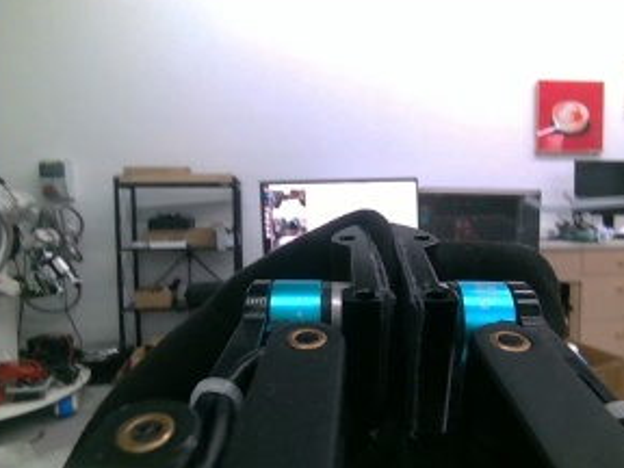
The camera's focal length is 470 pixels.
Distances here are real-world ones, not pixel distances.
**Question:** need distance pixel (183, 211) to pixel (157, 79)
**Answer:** 0.87 metres.

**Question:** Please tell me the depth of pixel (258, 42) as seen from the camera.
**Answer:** 3.15 metres.

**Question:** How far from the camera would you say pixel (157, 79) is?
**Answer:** 3.13 metres.

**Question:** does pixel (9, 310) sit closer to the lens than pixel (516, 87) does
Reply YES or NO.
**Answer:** YES.

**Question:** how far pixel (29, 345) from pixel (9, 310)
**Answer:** 0.30 metres.

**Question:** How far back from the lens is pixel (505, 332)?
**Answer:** 0.07 metres.

